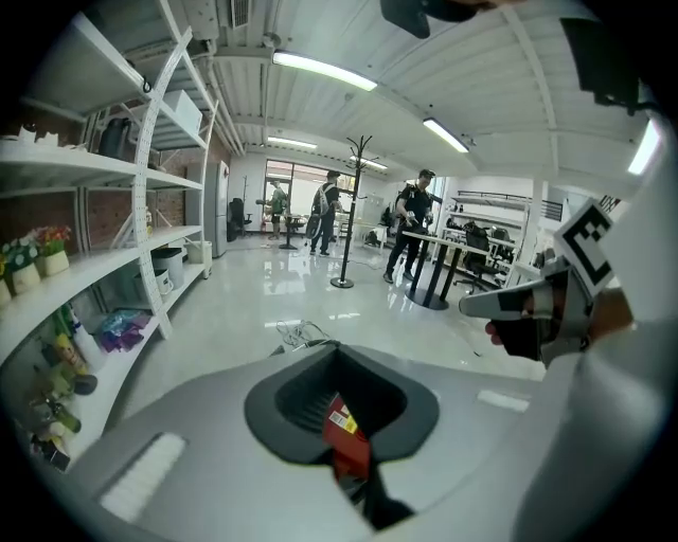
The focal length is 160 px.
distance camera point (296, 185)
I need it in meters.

It's 4.52 m away.

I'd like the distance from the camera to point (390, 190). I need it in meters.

Point (390, 190) sits about 5.37 m away.

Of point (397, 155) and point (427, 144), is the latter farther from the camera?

no

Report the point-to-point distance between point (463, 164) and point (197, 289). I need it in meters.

I'd say 5.57 m.

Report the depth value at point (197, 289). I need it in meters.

It's 1.26 m away.

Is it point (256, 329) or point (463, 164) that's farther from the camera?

That would be point (463, 164).

